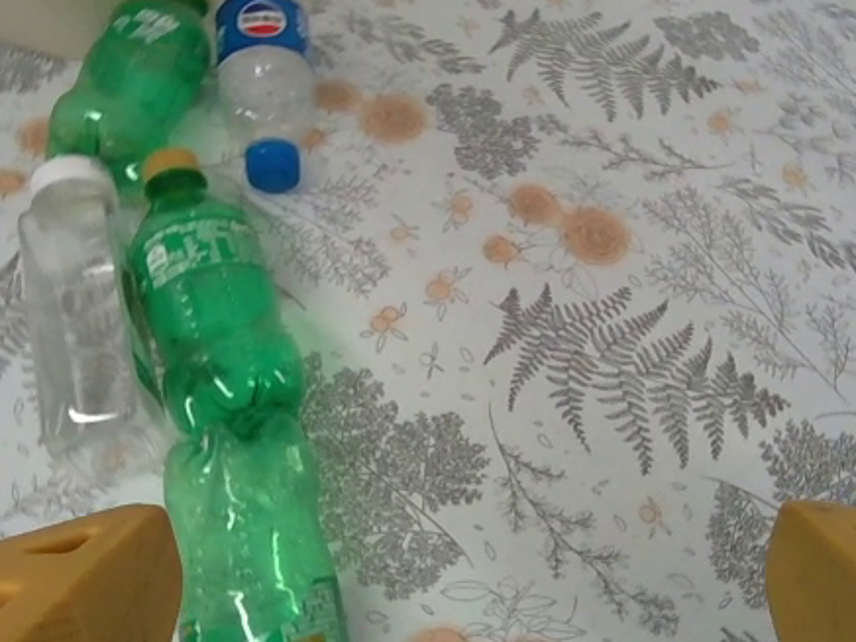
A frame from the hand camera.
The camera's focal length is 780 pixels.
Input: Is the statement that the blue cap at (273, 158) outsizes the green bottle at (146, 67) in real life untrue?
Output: yes
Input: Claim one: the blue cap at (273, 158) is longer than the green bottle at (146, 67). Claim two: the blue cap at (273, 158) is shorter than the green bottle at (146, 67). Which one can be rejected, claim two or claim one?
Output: claim one
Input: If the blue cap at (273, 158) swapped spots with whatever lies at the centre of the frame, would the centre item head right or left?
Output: left
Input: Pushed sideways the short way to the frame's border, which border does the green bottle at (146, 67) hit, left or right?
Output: left
